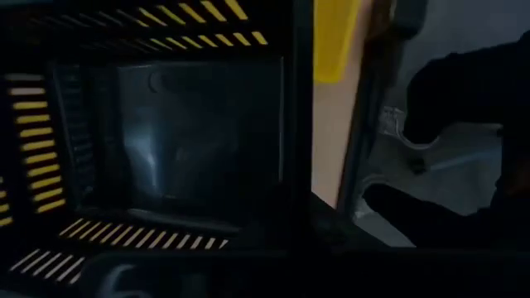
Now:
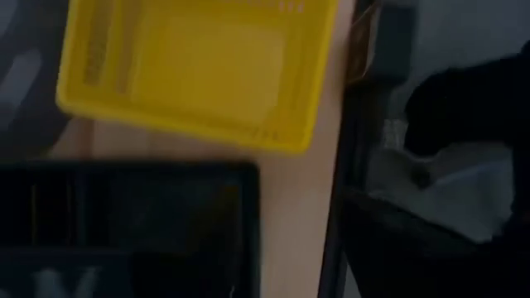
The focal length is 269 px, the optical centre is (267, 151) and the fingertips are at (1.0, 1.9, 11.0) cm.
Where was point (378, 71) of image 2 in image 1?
[397, 22]
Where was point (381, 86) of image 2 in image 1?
[395, 43]
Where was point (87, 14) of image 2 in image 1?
out of view
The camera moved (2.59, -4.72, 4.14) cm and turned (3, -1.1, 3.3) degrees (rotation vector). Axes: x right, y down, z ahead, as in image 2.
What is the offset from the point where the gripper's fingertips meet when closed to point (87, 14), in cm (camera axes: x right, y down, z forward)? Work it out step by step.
Match in image 1: out of view, so can't triangulate
Depth by eye ~ 17.2 cm
Right of the camera ~ -11.7 cm
Down from the camera ~ -8.9 cm
Offset = (right, down, depth) - fingertips = (-11.7, -8.9, 17.2) - (1.0, 1.9, 11.0) = (-12.7, -10.8, 6.2) cm
Between the fingers? no
